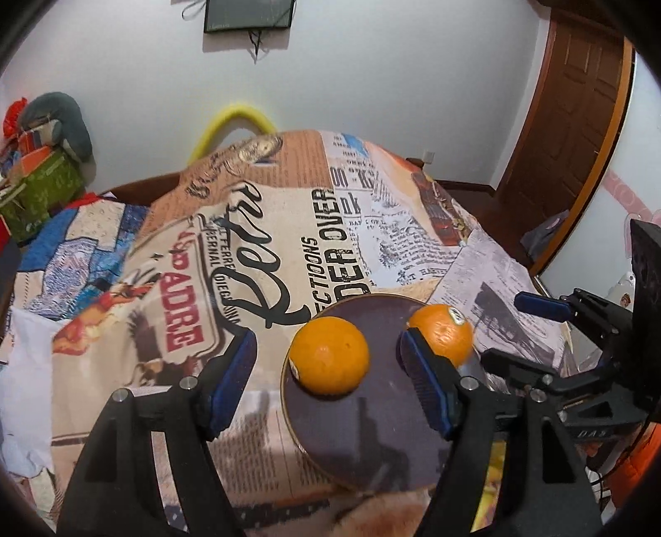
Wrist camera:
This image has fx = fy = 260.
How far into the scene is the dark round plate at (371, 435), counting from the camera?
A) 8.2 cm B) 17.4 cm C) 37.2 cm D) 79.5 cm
B
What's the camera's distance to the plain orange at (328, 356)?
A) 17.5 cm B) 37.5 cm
A
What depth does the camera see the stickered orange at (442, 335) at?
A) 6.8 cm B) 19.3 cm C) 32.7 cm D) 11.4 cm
B
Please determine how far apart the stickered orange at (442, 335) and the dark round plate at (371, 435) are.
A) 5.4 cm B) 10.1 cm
B
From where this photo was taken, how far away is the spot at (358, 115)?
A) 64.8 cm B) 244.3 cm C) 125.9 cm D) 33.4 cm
C
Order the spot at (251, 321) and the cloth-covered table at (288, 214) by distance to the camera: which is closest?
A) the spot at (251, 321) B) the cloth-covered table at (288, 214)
A
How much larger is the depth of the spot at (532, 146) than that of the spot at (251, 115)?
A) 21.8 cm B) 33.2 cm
B
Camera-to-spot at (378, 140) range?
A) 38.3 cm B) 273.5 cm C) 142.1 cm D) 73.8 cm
C
